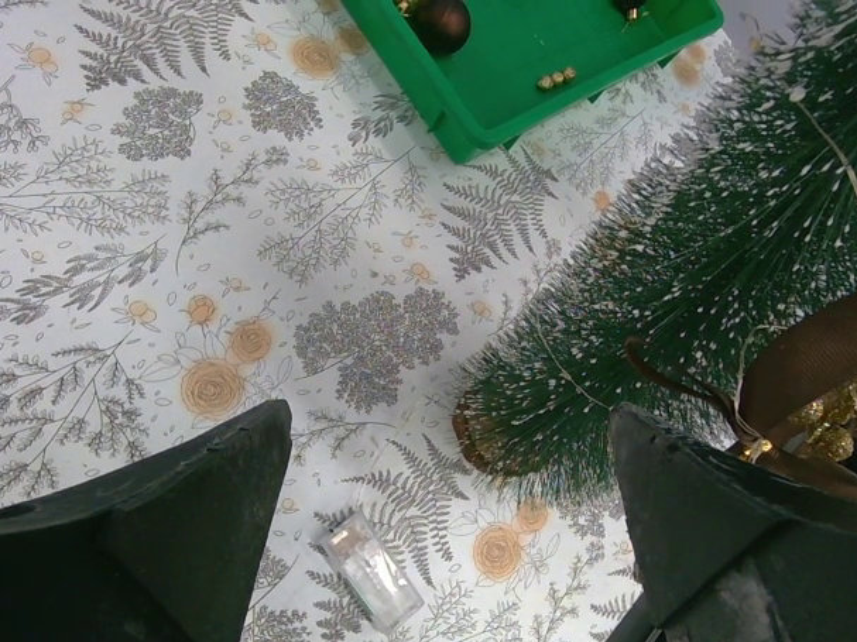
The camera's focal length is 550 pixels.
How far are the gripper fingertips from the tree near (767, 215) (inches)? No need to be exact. 4 in.
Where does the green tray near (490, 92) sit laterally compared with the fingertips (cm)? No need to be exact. Right by 3 cm.
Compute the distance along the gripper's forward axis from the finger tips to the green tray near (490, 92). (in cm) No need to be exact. 43 cm.
